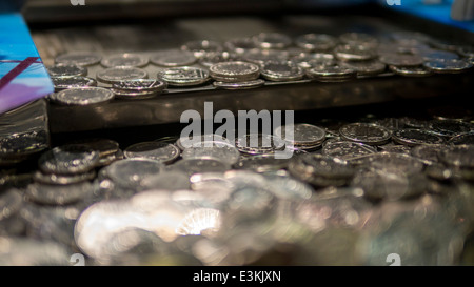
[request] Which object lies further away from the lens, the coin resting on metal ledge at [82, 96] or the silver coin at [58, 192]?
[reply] the coin resting on metal ledge
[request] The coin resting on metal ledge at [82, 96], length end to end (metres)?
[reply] around 0.025 m
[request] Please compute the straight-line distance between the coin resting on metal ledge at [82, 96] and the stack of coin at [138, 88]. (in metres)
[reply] around 0.022 m
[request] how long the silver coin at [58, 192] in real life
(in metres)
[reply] around 0.023 m
